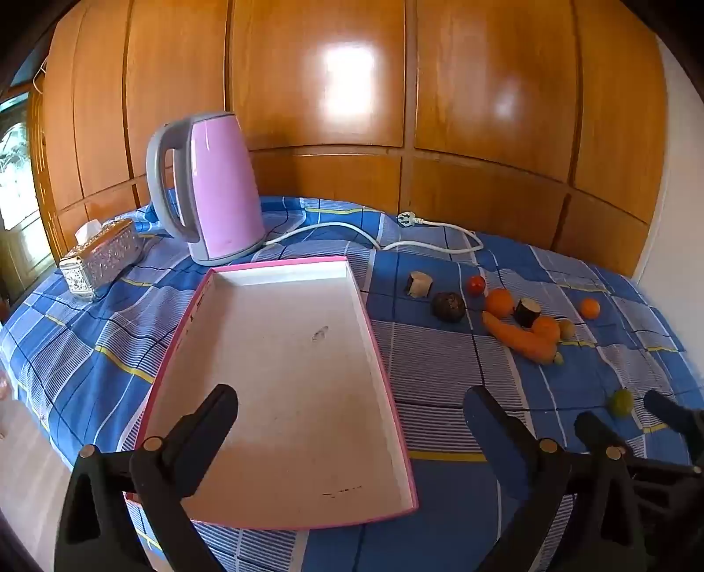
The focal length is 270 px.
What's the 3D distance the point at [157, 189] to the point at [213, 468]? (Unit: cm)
It's about 32.4 cm.
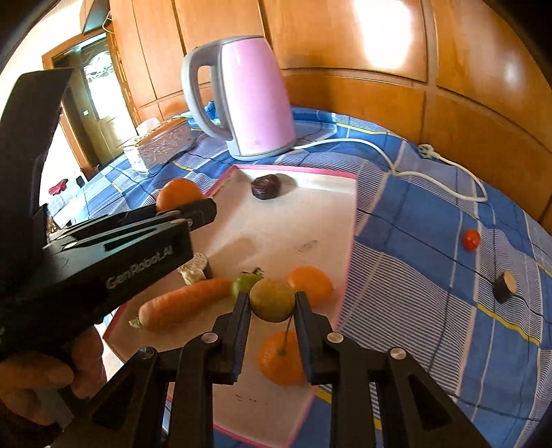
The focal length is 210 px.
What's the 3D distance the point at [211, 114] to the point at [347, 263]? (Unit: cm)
It's about 73.5 cm.
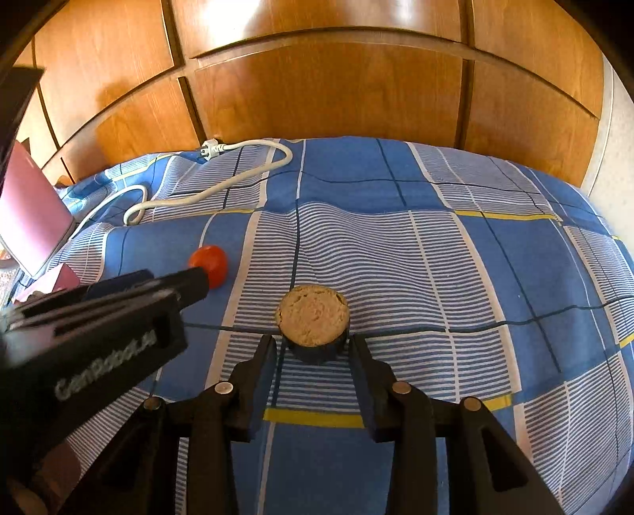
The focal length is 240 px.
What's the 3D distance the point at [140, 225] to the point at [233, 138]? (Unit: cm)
It's about 19.3 cm.
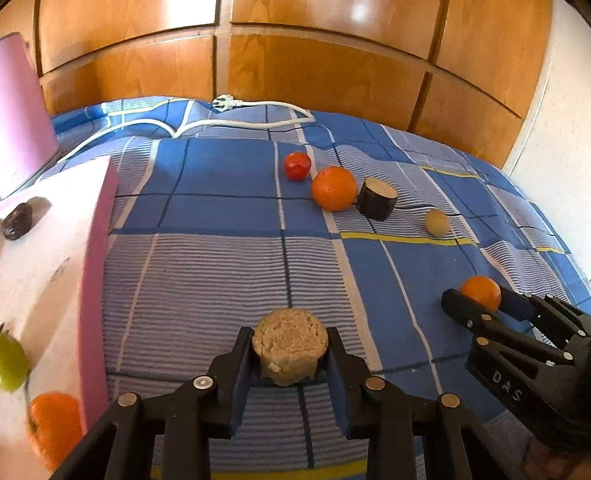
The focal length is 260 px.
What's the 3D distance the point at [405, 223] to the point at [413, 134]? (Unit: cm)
It's about 32.0 cm.
